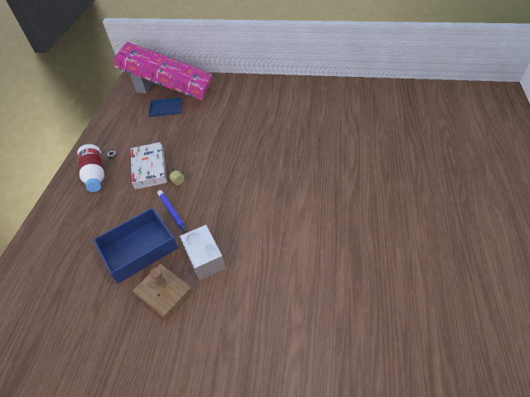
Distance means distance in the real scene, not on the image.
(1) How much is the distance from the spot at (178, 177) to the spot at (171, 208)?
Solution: 78 mm.
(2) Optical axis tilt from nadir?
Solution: 40 degrees.
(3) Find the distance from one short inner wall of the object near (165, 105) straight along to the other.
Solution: 82 mm.
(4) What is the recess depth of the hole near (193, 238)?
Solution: 5 mm.
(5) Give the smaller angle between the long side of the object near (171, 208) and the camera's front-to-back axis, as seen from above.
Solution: 29 degrees.
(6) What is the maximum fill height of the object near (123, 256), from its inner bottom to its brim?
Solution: 35 mm.
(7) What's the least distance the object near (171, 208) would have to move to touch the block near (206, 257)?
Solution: 31 mm.
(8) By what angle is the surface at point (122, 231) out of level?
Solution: 89 degrees.
